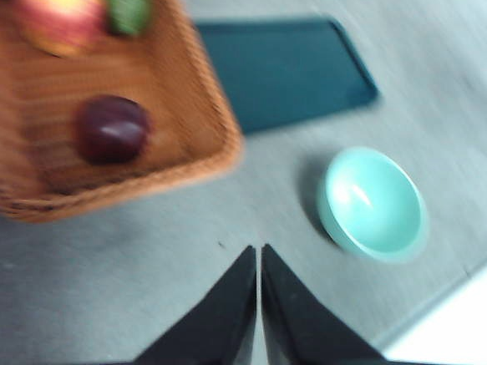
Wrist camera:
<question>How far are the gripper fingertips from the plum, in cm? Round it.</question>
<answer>I estimate 22 cm.</answer>
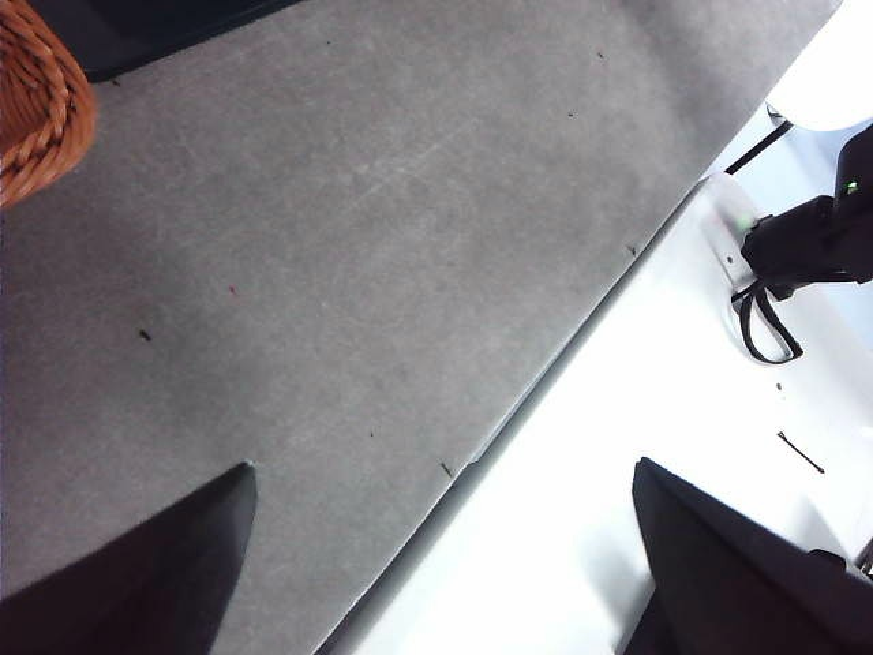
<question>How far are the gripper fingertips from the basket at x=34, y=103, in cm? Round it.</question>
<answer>I estimate 21 cm.</answer>
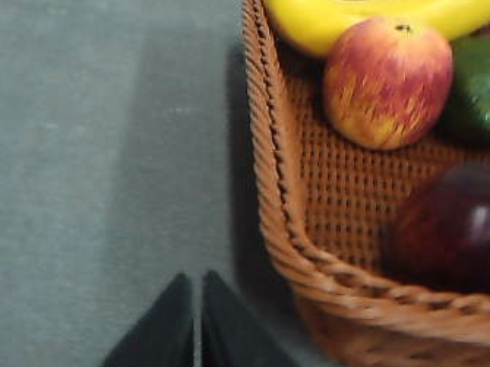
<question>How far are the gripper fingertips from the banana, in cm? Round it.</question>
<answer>I estimate 34 cm.</answer>
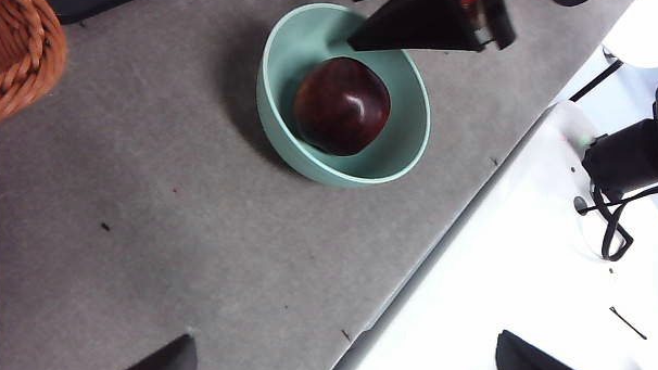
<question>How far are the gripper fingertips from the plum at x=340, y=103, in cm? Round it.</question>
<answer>I estimate 21 cm.</answer>
